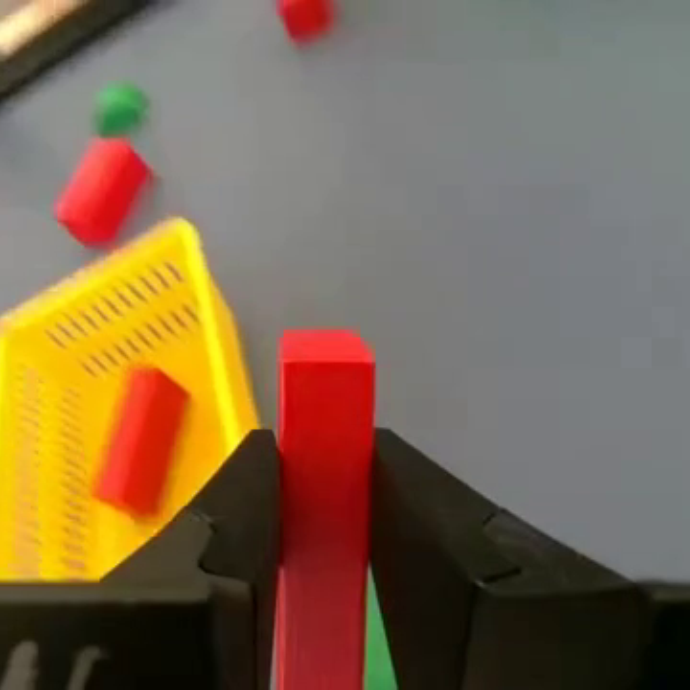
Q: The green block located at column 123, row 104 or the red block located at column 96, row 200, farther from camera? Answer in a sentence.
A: In terms of distance to the camera, between the green block located at column 123, row 104 and the red block located at column 96, row 200 the larger belongs to the green block.
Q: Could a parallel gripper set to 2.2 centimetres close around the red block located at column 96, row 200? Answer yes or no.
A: No.
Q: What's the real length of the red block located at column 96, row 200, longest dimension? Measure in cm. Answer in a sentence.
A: Along its longest axis, the red block located at column 96, row 200 measures 6.5 centimetres.
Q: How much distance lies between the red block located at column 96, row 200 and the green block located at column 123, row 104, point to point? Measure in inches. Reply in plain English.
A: Straight-line distance, the red block located at column 96, row 200 to the green block located at column 123, row 104: 4.2 inches.
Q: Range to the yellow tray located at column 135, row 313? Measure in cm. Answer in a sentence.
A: The distance from the camera to the yellow tray located at column 135, row 313 is 29.2 centimetres.
